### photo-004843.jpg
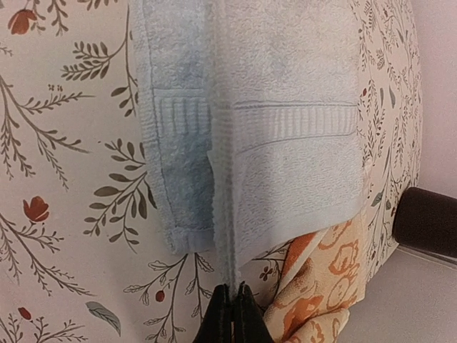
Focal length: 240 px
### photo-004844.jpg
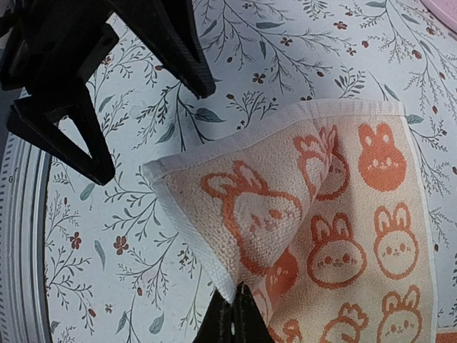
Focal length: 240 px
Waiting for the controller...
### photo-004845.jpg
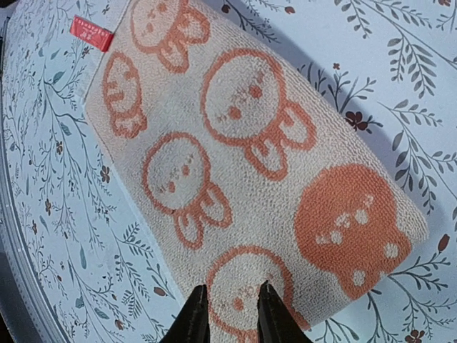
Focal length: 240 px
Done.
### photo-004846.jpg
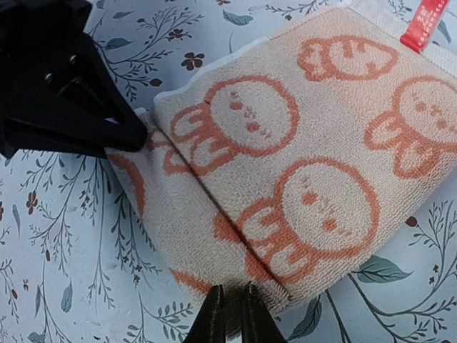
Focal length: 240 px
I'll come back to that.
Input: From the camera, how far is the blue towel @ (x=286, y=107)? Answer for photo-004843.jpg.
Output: 5.3 inches
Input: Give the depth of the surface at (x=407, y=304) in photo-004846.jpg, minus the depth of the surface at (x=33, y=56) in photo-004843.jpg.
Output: 0.8 inches
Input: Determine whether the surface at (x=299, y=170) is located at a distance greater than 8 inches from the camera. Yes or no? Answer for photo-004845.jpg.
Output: no
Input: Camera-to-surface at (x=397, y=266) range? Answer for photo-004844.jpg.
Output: 6.5 inches
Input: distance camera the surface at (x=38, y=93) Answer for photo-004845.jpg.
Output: 9.6 inches
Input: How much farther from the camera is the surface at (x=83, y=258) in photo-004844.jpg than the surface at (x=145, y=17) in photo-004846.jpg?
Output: 1.3 inches
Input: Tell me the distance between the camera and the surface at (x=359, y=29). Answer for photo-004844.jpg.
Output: 9.3 inches
